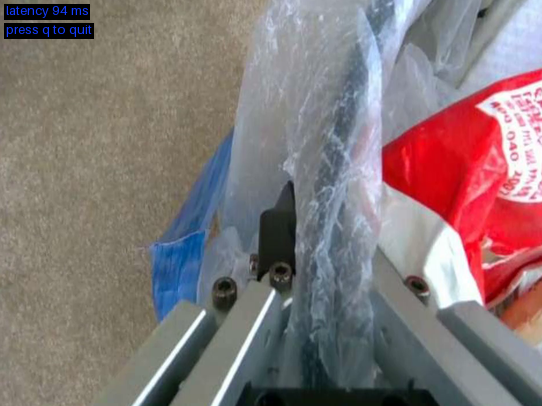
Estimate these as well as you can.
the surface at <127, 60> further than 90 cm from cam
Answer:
no
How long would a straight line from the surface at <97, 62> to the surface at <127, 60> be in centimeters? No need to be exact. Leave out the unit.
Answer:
3
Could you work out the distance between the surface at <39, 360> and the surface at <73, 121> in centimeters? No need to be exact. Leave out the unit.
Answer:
21
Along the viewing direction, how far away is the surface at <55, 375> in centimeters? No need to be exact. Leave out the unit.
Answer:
32
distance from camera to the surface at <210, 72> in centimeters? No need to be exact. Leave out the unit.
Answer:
39
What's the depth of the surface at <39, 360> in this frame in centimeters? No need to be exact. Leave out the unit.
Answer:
31
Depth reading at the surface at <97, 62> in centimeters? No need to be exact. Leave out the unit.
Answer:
35
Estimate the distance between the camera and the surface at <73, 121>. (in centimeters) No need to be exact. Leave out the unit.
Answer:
34
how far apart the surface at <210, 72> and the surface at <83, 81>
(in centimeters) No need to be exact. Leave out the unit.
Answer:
16
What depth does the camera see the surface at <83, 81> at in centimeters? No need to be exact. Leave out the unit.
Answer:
35
